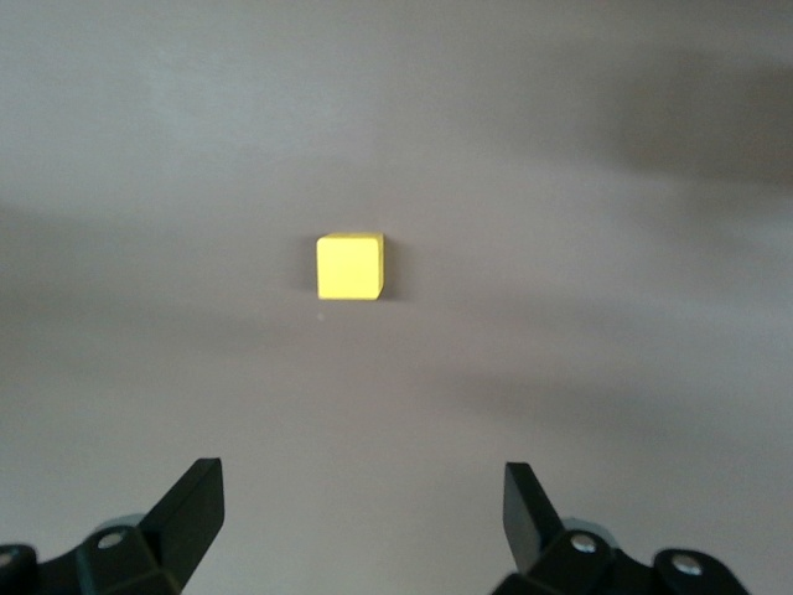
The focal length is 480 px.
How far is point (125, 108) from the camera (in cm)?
42.2
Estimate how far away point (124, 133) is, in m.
0.427
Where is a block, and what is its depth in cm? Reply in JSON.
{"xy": [348, 265], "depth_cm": 38.7}
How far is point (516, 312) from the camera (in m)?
0.437
